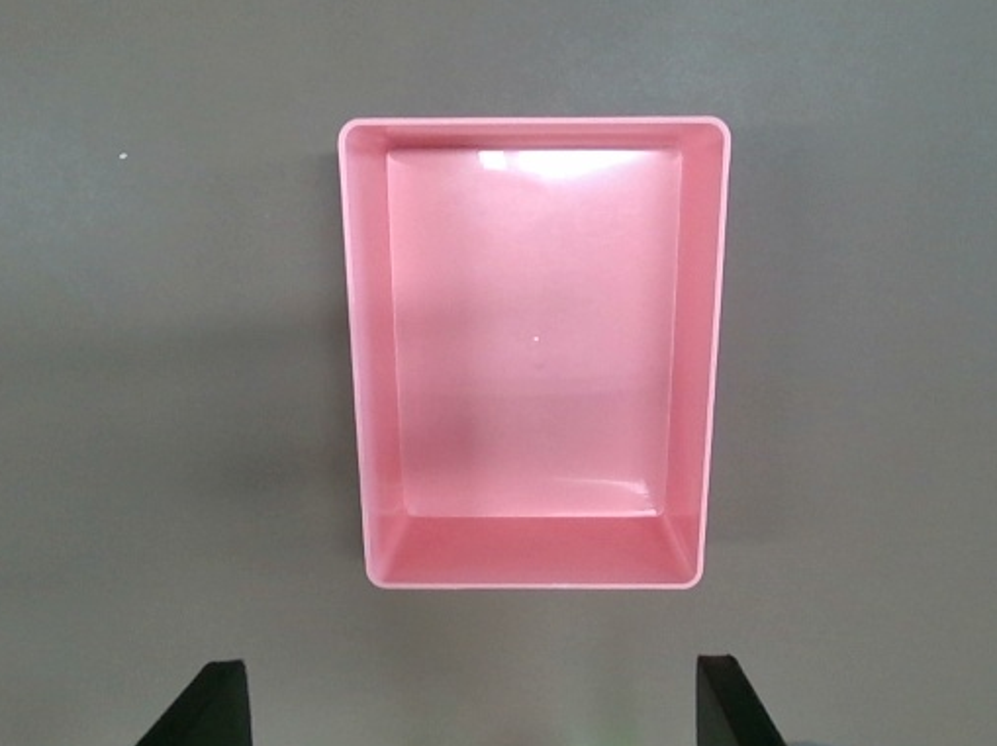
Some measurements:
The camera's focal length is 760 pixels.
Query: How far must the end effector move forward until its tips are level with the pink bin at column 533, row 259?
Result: around 43.1 cm
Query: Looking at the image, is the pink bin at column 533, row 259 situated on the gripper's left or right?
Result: right
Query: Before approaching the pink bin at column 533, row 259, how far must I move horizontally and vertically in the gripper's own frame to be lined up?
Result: right by 2.3 cm and up by 11.4 cm
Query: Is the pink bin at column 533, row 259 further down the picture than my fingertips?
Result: no
